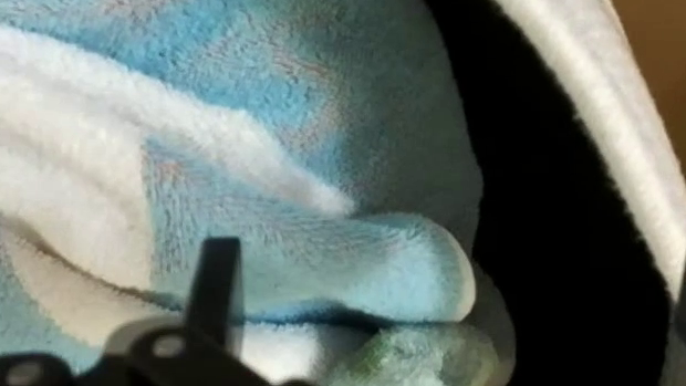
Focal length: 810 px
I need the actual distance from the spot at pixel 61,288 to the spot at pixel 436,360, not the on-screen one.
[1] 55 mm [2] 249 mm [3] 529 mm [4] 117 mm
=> 4
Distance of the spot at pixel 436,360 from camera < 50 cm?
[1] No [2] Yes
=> 2
